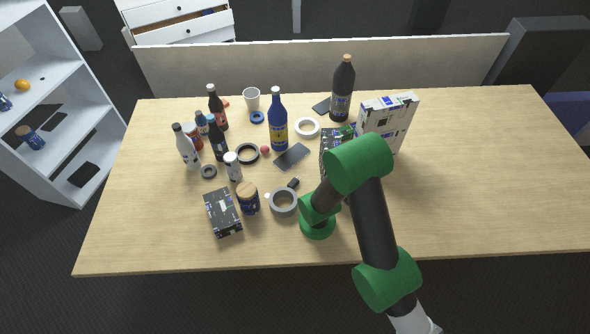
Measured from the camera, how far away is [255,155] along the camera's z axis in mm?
1239

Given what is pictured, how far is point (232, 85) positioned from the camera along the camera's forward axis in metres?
1.664

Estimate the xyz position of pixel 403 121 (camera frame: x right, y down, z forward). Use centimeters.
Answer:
(39.0, -16.3, 108.7)

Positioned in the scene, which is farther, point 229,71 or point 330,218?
point 229,71

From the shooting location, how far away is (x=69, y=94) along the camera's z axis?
1914 millimetres

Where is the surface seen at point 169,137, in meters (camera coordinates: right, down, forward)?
(-0.552, -0.130, 1.334)

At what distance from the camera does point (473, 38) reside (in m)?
1.507

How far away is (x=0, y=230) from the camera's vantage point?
69.02 inches

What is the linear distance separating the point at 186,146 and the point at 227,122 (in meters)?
0.284

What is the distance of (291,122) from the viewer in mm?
1380

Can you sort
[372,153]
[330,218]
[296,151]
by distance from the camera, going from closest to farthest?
[372,153] → [330,218] → [296,151]

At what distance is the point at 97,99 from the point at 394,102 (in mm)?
1792

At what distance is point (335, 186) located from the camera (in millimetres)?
642

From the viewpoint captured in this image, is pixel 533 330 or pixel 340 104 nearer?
pixel 340 104

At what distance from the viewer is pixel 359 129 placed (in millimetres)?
1090

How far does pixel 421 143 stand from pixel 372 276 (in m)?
0.866

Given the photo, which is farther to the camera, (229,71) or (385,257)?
(229,71)

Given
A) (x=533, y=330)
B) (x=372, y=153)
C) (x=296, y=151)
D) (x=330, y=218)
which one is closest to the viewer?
(x=372, y=153)

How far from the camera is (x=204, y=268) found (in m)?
0.993

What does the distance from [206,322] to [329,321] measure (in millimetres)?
592

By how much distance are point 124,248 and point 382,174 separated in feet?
2.973

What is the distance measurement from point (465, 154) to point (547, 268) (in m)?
0.917

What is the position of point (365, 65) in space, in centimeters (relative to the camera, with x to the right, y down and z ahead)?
(37.3, -53.5, 160.4)
